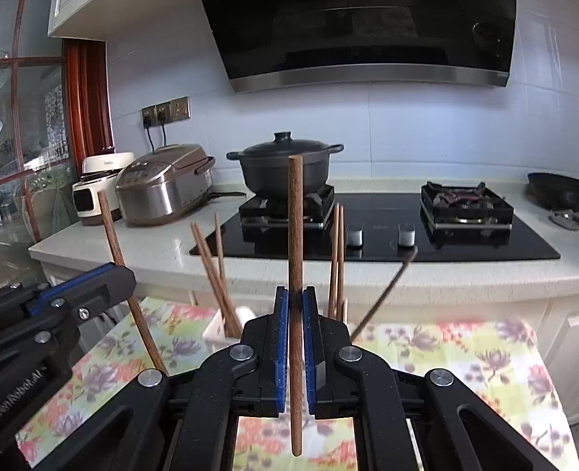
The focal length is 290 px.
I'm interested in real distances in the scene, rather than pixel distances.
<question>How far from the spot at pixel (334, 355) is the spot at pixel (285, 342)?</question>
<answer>Approx. 1.6 centimeters</answer>
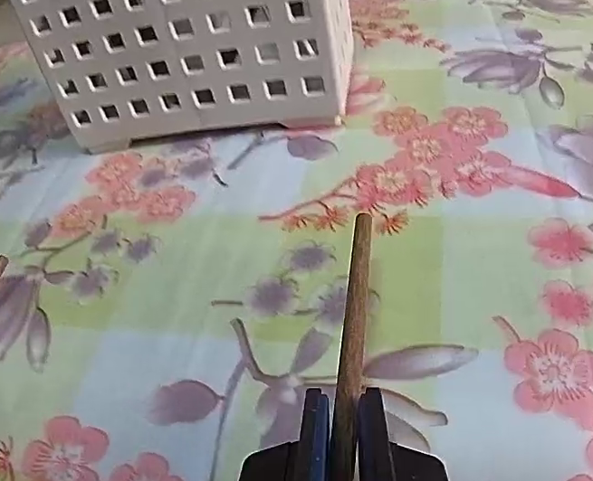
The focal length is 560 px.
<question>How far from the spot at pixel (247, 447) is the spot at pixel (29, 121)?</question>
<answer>Approx. 28.5 centimeters</answer>
